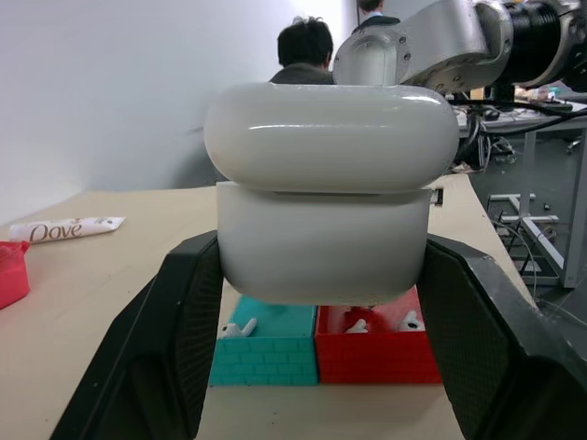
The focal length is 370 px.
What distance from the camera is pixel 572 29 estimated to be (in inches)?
10.17

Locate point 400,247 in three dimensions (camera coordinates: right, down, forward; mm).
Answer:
(24, 6, 82)

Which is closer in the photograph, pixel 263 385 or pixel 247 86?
pixel 247 86

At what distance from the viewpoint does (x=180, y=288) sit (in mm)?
68

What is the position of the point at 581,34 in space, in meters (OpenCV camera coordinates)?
(0.206, -0.133, 0.259)

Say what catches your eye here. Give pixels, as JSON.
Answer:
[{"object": "person", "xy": [306, 50]}]

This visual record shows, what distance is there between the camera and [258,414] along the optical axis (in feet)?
0.707

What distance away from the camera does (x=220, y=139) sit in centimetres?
7.6

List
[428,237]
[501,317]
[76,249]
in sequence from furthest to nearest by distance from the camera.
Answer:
[76,249] → [428,237] → [501,317]

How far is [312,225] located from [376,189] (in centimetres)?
1.6

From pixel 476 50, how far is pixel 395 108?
0.214 metres

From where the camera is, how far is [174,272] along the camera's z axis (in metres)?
0.072

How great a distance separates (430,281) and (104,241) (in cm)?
55.7

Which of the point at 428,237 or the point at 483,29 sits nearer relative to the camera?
the point at 428,237

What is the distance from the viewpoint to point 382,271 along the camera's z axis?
3.26 inches

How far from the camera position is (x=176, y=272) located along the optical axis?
0.237 feet

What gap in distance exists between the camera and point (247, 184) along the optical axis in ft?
0.259

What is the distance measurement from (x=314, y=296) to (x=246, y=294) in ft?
0.054
